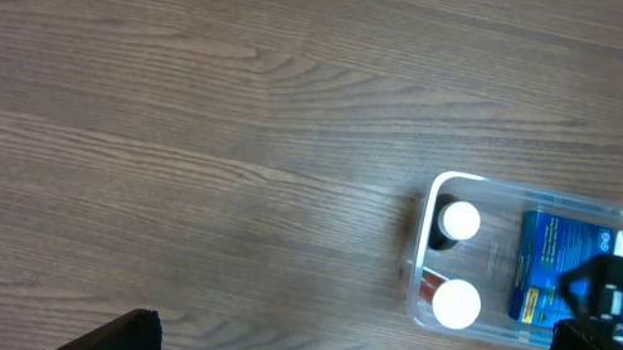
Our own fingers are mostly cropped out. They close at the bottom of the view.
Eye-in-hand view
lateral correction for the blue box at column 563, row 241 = Right
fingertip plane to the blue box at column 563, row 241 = 0.274m
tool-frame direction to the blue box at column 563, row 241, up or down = Down
